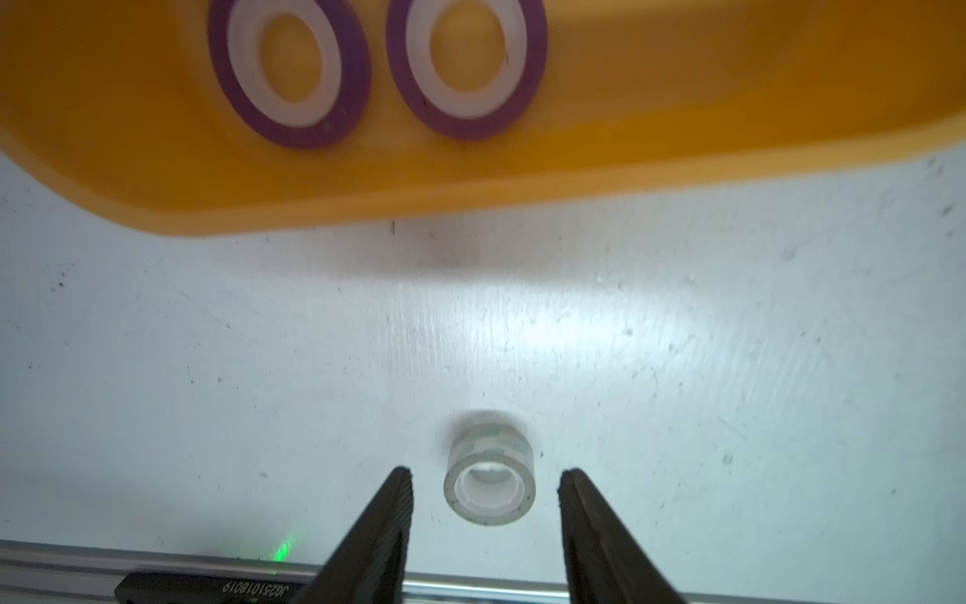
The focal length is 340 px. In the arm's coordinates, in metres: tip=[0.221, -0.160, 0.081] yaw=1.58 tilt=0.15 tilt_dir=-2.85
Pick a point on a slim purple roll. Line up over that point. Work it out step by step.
Slim purple roll: pixel (310, 137)
Where the gripper would land: (489, 360)
Gap right in the picture ≈ -0.066 m
Gap up in the picture ≈ 0.091 m
Picture right, in the arm's axes = (cos(yaw), sin(yaw)) = (cos(1.58), sin(1.58)) = (-0.009, 1.000)
Picture up, in the arm's axes = (-sin(yaw), cos(yaw)) = (-1.000, -0.009)
Move = gap right * picture right + gap up * picture up = -0.066 * (-0.009, 1.000) + 0.091 * (-1.000, -0.009) = (-0.090, -0.067) m
Target = tip + move = (0.221, -0.160) + (-0.090, -0.067) = (0.131, -0.227) m
Length of the move = sqrt((-0.090)^2 + (-0.067)^2) = 0.112 m
Lined up already (within 0.02 m)? 0.112 >= 0.02, so no
